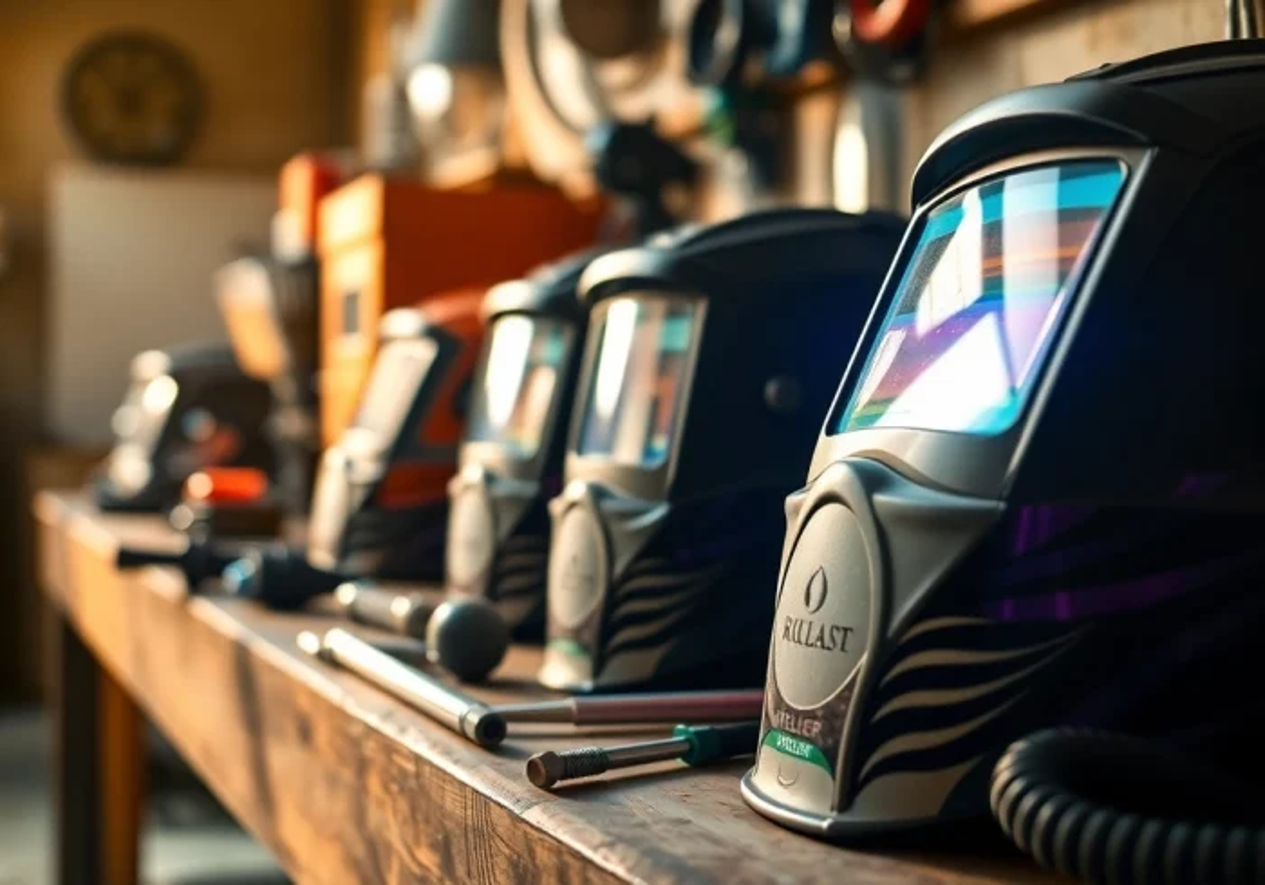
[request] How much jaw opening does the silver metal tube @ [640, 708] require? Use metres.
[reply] about 0.016 metres
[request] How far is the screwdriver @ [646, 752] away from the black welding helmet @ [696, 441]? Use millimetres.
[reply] about 238 millimetres
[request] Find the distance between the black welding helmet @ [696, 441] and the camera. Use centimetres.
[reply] about 147.7 centimetres
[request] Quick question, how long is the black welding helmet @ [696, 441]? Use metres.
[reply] about 0.290 metres
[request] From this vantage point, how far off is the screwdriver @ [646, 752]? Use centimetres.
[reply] about 129.9 centimetres
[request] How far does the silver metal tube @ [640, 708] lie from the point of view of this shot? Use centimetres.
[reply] about 141.8 centimetres
